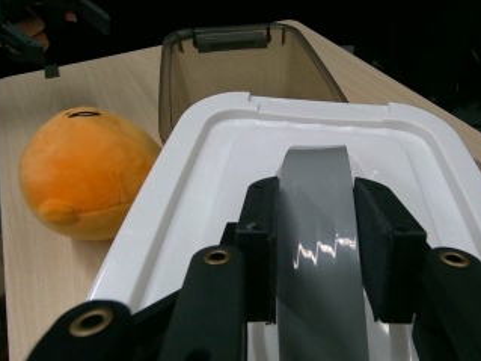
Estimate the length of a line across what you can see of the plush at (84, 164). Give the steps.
Actual size: about 12.1 cm
Endpoints: (51, 229), (111, 114)
Size in pixels = sqrt((111 - 51)^2 + (229 - 114)^2) = 130 px
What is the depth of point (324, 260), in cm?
8.7
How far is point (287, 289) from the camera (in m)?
0.086
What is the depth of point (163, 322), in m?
0.066
